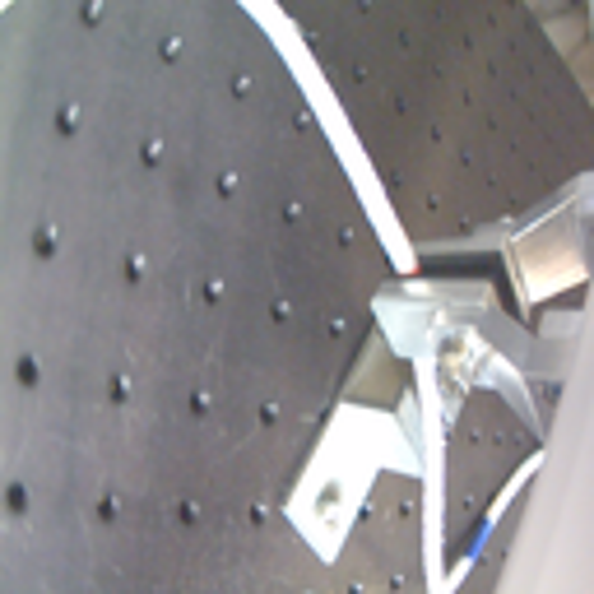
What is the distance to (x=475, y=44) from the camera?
0.767 feet

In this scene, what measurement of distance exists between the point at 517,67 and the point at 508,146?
0.146ft

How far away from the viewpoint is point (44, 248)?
117 millimetres

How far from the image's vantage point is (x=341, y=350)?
0.17 meters

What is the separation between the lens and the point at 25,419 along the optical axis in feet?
0.36

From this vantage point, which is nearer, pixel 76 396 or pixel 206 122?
pixel 76 396

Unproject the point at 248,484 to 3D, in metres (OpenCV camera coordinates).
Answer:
(-0.014, 0.043, 0.148)

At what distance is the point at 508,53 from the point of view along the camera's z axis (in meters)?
0.26

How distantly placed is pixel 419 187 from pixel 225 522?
0.13 m

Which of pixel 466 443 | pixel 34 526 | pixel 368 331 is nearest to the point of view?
pixel 34 526

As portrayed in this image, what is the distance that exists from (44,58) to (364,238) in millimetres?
117

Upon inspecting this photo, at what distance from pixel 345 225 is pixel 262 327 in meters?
0.04

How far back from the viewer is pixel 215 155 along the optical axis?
0.14 m

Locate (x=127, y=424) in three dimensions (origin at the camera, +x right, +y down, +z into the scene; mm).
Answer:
(-44, 25, 125)

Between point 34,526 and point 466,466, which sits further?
point 466,466

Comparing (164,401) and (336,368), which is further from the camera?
(336,368)

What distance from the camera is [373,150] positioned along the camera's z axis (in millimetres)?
183

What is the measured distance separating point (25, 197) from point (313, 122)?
0.10 m

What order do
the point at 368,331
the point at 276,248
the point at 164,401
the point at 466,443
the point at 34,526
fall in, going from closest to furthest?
the point at 34,526, the point at 164,401, the point at 276,248, the point at 368,331, the point at 466,443

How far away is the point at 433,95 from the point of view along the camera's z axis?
20.9 centimetres

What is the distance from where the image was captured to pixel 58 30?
0.372ft

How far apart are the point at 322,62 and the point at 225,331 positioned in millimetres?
80

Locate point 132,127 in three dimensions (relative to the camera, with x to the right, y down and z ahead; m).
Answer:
(-0.044, -0.035, 0.127)
